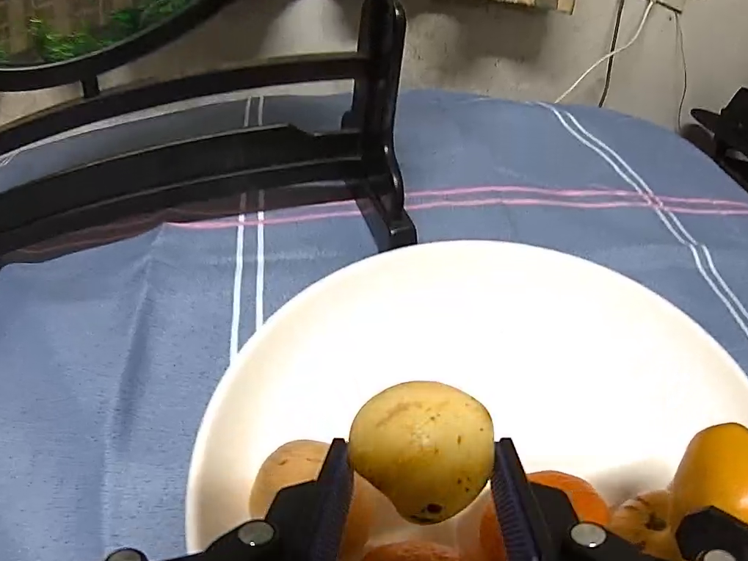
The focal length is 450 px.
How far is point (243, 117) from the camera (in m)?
0.363
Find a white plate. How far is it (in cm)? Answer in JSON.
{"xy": [494, 324], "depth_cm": 21.9}
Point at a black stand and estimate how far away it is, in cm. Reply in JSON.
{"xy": [164, 162], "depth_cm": 22.6}
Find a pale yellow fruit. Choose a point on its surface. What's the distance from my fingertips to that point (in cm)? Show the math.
Where the fingertips would meet: at (418, 450), depth ≈ 13.1 cm
Pale yellow fruit: at (420, 452), depth ≈ 10.3 cm
Ahead = object depth - fingertip depth = 10.3 - 13.1 = -2.8 cm
Right of the fingertips ≈ 0.1 cm
Down from the fingertips ≈ -0.7 cm
Straight-line distance = √(ahead² + right² + down²) = √((-2.8)² + 0.1² + (-0.7)²) = 2.9 cm
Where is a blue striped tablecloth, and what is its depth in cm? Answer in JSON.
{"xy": [90, 338], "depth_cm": 19.0}
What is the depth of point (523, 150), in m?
0.355
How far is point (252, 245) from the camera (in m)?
0.262
